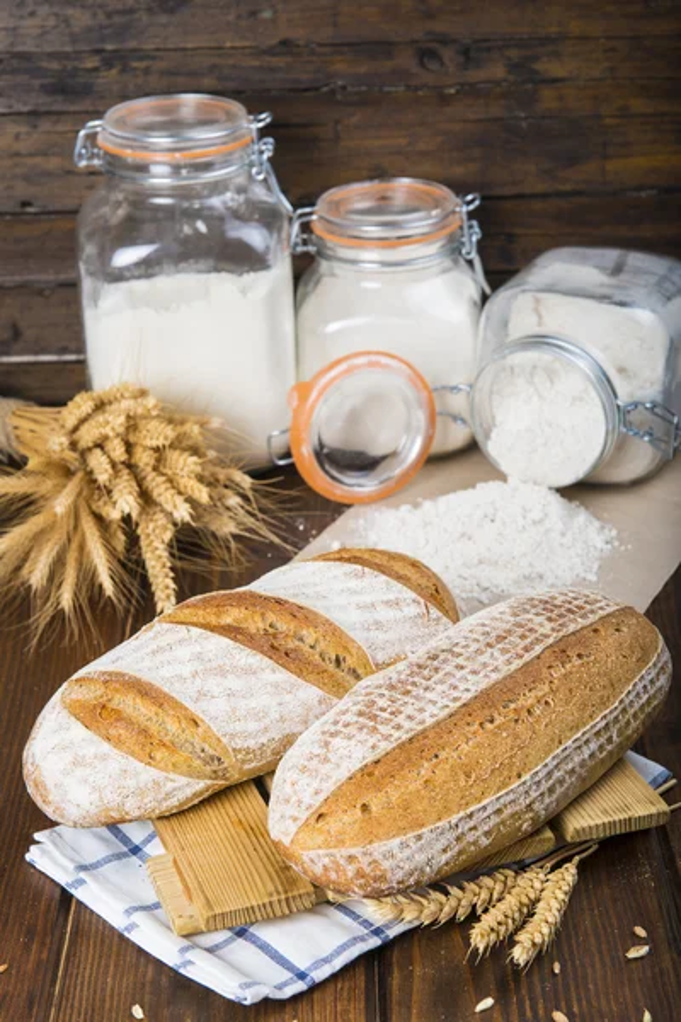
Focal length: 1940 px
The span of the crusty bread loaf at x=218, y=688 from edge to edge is 10 centimetres.
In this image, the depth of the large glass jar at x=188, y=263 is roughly 138 centimetres.
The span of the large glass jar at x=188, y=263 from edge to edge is 15 centimetres.
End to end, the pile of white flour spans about 18 centimetres.
